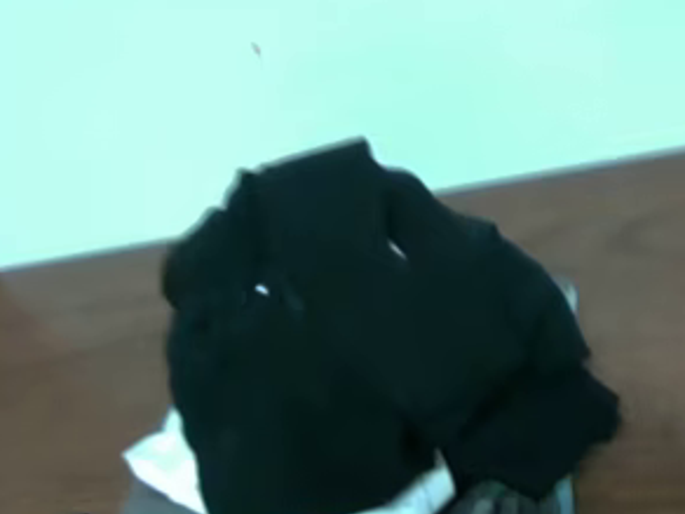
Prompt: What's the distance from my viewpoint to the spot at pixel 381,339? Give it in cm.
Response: About 37.5 cm.

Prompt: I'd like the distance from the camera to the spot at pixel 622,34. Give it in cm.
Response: Close to 56.4 cm.

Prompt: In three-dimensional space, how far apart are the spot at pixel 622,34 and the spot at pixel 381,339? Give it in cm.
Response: Estimated: 34.5 cm.

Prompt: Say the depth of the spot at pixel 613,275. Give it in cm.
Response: 55.0 cm or so.

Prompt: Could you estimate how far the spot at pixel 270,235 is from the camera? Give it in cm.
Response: Somewhere near 41.9 cm.

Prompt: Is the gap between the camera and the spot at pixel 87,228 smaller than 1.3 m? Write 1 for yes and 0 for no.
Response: 1

